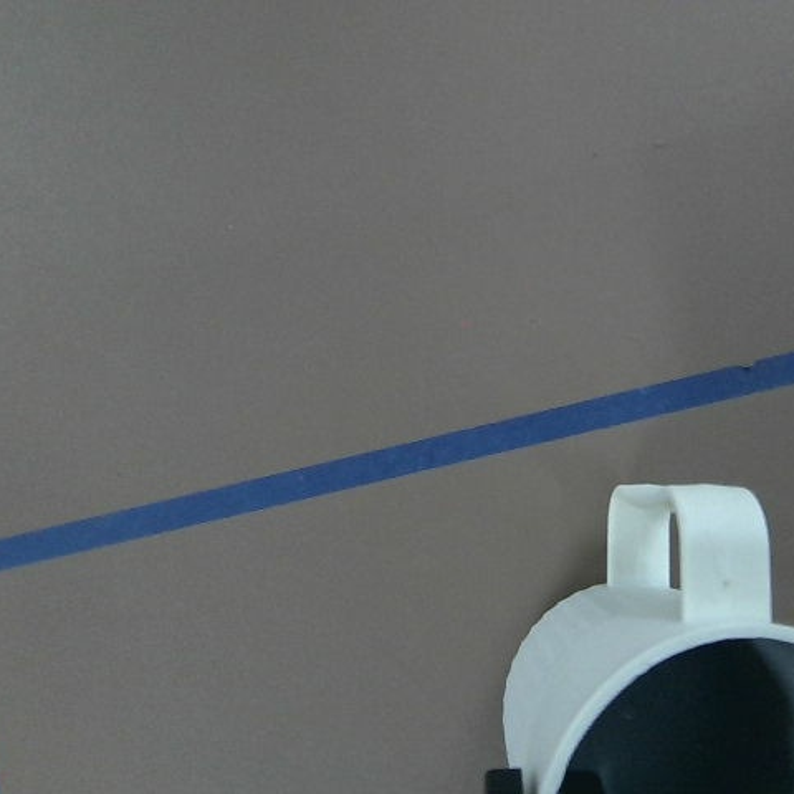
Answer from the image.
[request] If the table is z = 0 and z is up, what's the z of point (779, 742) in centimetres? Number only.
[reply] 3.0
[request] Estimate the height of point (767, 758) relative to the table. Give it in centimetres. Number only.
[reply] 2.7
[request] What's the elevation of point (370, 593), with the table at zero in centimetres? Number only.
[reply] 0.0
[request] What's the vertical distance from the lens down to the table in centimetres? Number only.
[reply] 24.6
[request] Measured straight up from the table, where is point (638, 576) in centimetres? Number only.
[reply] 2.2
